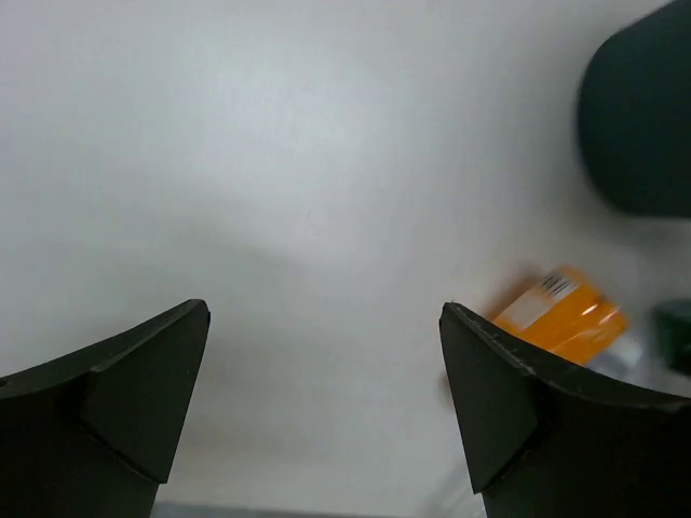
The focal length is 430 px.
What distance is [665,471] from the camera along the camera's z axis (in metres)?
0.051

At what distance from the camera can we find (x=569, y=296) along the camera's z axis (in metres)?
0.284

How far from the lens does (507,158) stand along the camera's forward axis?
322 mm

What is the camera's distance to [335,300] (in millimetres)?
296

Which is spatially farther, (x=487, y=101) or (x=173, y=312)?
(x=487, y=101)

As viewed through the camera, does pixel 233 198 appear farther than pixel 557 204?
No

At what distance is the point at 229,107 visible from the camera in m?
0.263

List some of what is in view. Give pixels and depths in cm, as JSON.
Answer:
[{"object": "orange bottle", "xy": [563, 316], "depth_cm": 28.1}]

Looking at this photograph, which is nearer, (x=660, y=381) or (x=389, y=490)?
(x=389, y=490)

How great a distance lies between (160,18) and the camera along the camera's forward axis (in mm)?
247

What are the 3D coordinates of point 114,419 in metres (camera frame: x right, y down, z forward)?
(-0.048, 0.034, 0.090)

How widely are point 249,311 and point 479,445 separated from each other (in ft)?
0.645

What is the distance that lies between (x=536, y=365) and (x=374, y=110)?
237 mm

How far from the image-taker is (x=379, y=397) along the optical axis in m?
0.314

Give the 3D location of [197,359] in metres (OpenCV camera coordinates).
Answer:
(-0.047, 0.033, 0.142)

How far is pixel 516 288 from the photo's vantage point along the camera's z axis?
338 millimetres

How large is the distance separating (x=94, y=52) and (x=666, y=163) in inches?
14.37

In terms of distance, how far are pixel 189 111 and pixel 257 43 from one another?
61mm
